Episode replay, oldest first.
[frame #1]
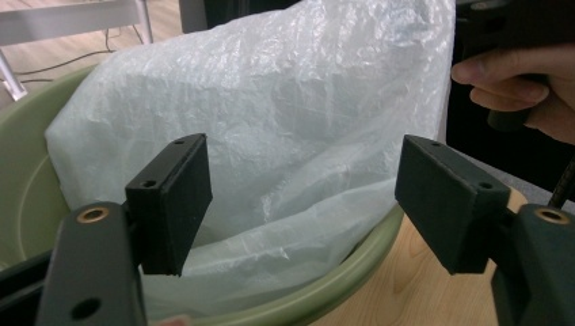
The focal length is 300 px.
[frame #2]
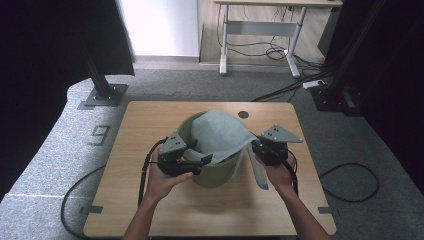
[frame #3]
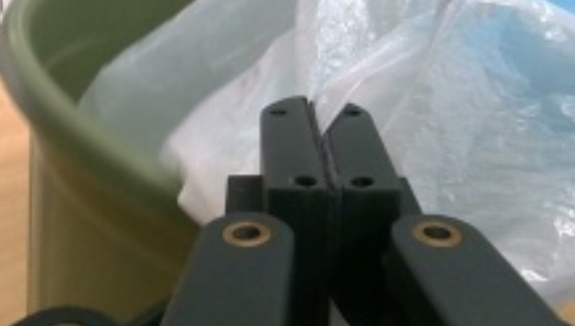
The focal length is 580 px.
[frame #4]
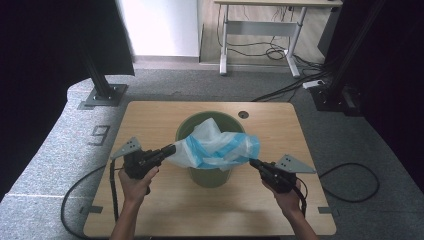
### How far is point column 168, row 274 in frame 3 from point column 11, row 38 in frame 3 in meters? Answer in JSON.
{"answer_m": 0.084}

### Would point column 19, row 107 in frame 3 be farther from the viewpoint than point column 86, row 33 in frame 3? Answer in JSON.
{"answer": false}

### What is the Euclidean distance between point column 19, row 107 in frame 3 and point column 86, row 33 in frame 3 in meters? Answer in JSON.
{"answer_m": 0.107}

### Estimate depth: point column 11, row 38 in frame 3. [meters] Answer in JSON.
{"answer_m": 0.168}

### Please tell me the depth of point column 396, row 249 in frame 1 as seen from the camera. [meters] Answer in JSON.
{"answer_m": 0.352}

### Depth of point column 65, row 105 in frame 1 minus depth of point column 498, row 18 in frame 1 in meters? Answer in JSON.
{"answer_m": 0.027}

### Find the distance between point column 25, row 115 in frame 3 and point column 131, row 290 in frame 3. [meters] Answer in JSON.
{"answer_m": 0.056}

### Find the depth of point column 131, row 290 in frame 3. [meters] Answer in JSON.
{"answer_m": 0.163}

